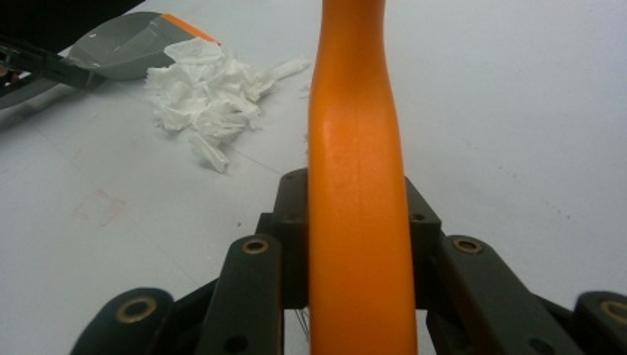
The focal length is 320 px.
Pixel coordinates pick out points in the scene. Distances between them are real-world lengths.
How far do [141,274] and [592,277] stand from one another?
0.255 meters

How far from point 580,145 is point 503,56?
104 millimetres

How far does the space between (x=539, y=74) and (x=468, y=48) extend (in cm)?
6.4

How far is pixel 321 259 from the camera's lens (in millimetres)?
69

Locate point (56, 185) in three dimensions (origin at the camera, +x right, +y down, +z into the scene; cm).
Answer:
(-23.3, 0.8, 29.1)

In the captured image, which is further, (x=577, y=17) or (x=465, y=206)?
(x=577, y=17)

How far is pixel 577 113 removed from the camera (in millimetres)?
214

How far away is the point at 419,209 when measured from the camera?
83 mm

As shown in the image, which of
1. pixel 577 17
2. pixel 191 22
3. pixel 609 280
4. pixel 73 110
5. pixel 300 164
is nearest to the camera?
pixel 609 280

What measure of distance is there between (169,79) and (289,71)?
11.7 cm

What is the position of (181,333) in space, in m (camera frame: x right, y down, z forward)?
(-0.026, 0.031, 0.063)

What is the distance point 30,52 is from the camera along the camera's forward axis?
341 mm

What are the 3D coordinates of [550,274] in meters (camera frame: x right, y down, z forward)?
(0.118, 0.048, 0.158)

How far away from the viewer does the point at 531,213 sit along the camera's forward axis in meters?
0.179

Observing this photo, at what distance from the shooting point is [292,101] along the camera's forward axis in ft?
0.954

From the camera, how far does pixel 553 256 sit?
16.3cm

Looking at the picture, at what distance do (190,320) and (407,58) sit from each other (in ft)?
0.942

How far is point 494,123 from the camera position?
224mm

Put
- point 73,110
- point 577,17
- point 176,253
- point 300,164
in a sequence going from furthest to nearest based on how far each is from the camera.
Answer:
point 73,110 > point 577,17 > point 300,164 > point 176,253

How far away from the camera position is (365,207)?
0.070m

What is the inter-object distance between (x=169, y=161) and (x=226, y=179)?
0.066m

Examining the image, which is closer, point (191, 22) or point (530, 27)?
point (530, 27)

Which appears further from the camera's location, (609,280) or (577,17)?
(577,17)
